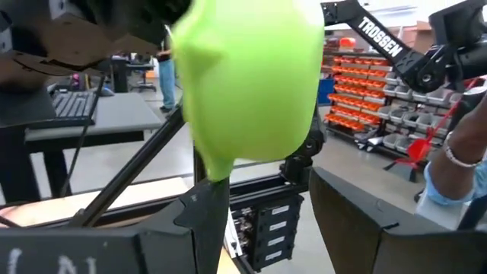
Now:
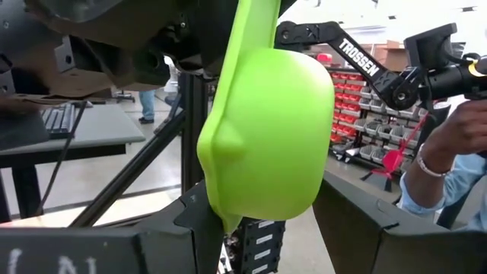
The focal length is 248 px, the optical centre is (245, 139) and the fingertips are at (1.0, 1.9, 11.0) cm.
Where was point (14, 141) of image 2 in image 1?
[24, 117]
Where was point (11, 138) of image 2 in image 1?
[21, 113]
